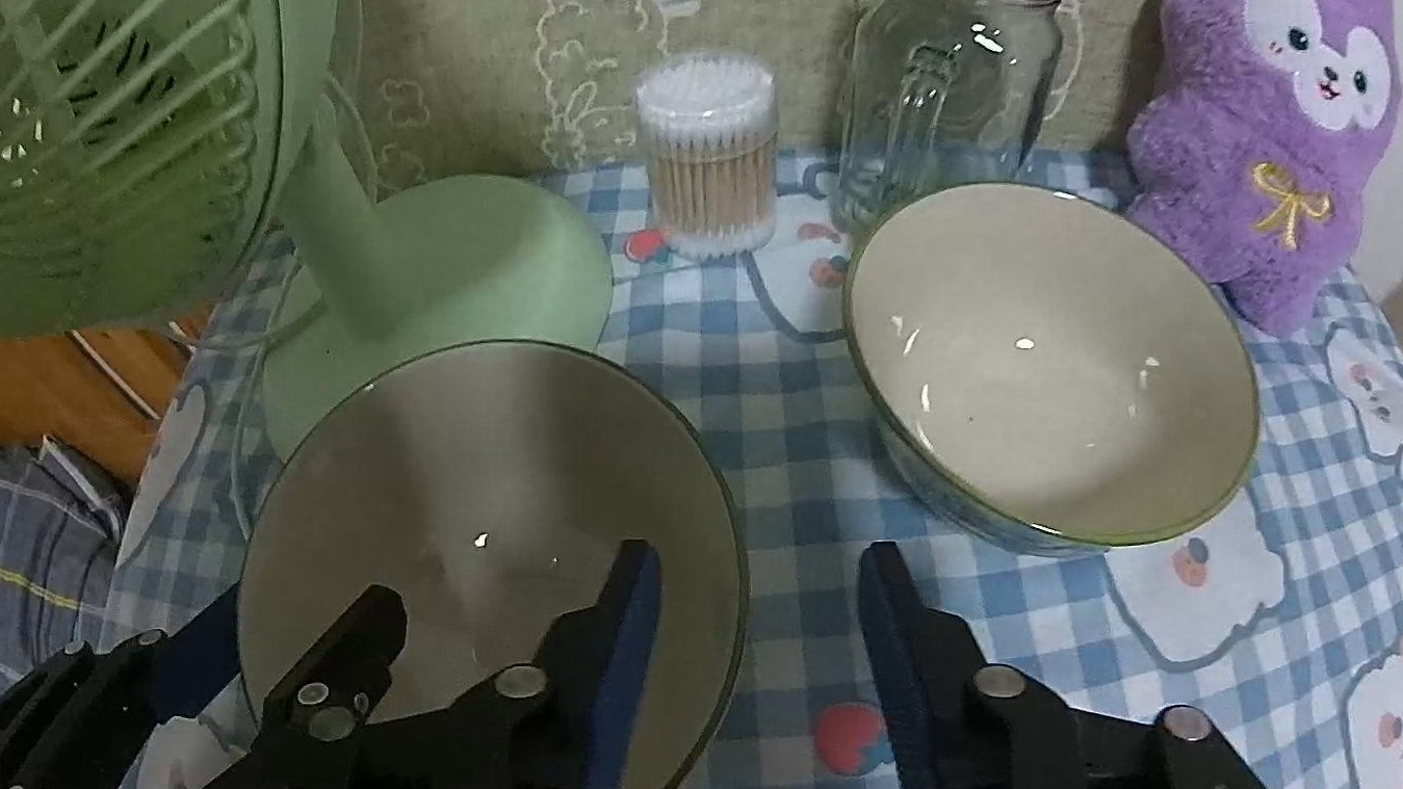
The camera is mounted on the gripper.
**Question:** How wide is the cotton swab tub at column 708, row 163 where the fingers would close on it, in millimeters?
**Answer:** approximately 52mm

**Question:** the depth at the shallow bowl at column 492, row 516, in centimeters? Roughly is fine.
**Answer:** approximately 17cm

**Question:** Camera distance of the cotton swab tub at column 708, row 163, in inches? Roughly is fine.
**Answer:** approximately 9in

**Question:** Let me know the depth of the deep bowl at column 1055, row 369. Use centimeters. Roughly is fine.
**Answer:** approximately 20cm

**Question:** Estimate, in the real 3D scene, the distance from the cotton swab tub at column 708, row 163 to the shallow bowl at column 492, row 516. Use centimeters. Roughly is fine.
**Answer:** approximately 15cm

